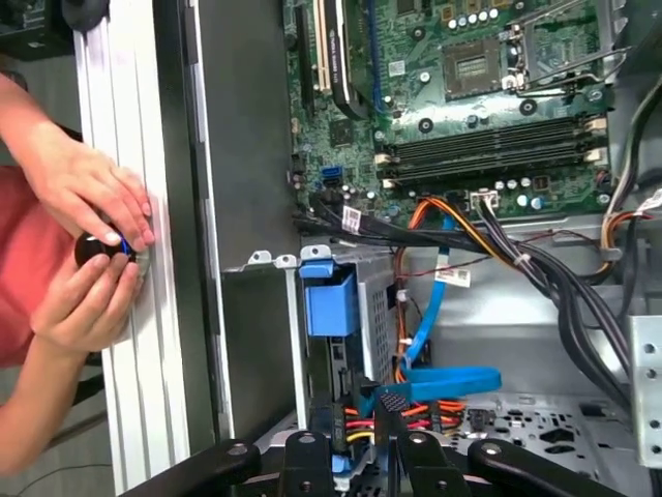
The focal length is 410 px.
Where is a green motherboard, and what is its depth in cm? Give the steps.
Position in the image: (442, 132)
Endpoints: (291, 112), (605, 112)
Size in the image = 605 - 291 = 314 px
Actual size ≈ 24.6 cm
Distance = focal length * actual size / size in the image = 410 * 24.6 / 314 = 32.1 cm
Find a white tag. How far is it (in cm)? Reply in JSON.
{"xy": [350, 214], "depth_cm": 28.1}
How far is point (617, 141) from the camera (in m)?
0.29
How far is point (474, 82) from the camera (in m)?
0.32
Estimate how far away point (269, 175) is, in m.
0.32
